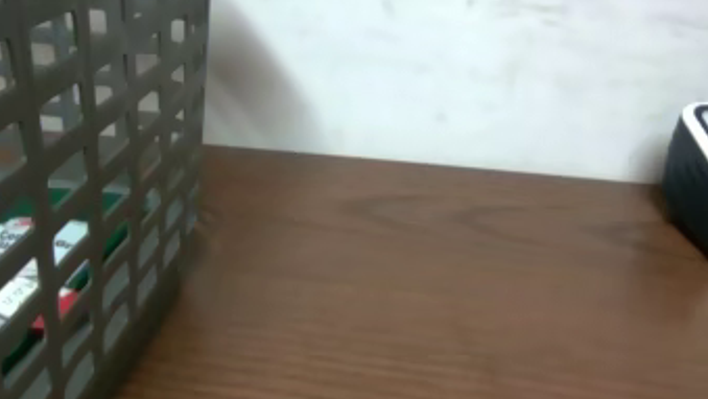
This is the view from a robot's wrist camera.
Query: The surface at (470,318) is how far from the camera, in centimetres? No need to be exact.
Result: 41
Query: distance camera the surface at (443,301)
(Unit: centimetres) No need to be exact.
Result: 43
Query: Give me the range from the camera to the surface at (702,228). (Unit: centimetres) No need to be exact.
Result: 50
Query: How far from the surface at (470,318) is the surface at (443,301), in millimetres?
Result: 23
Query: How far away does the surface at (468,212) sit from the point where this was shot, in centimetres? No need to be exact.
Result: 54
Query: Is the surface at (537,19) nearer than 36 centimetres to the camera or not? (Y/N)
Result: N
